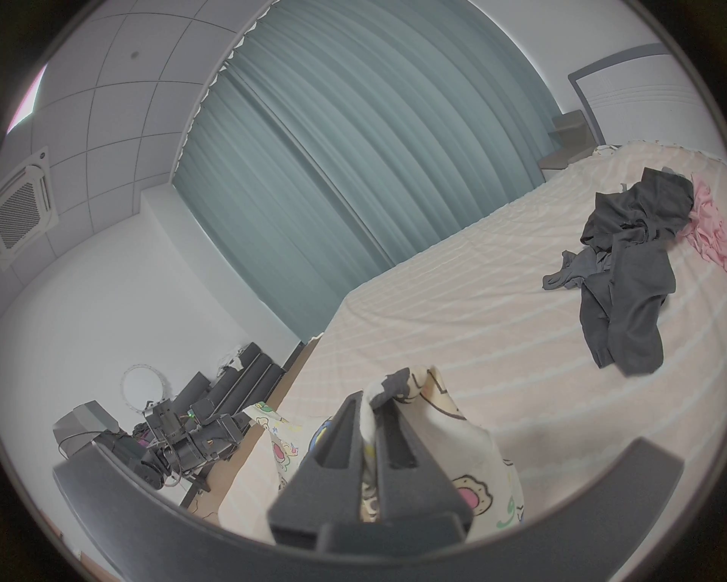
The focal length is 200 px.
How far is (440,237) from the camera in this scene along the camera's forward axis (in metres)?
1.343

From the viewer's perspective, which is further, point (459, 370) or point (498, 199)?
point (498, 199)

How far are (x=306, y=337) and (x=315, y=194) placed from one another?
177.5 centimetres

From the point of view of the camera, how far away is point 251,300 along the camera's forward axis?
2.219 meters

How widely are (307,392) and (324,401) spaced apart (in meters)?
0.146

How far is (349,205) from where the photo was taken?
1401 mm

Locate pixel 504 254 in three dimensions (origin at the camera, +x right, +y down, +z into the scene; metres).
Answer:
(0.480, -0.125, 0.569)

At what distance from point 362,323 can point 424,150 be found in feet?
3.729

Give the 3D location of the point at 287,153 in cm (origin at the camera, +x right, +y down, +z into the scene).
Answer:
(-59.6, -107.9, 128.7)

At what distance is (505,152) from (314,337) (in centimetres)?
263.9

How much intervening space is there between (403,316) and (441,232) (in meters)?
0.899

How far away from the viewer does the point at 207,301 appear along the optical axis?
1.892 meters

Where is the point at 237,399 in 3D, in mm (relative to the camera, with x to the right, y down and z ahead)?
(-1287, 1102, 1636)

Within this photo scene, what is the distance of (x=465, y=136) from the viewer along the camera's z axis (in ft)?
3.095

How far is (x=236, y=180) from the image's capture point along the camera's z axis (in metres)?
1.520

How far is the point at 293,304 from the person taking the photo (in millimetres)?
2198

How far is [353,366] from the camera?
25.84 inches

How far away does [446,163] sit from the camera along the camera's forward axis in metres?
1.070

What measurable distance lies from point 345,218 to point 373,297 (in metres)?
0.744

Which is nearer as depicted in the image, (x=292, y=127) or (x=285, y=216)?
(x=292, y=127)

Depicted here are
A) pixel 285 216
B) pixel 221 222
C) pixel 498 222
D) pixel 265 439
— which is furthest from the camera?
pixel 221 222

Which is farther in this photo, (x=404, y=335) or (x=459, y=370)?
(x=404, y=335)

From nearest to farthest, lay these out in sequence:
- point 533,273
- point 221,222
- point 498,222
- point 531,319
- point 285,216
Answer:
point 531,319 < point 533,273 < point 498,222 < point 285,216 < point 221,222
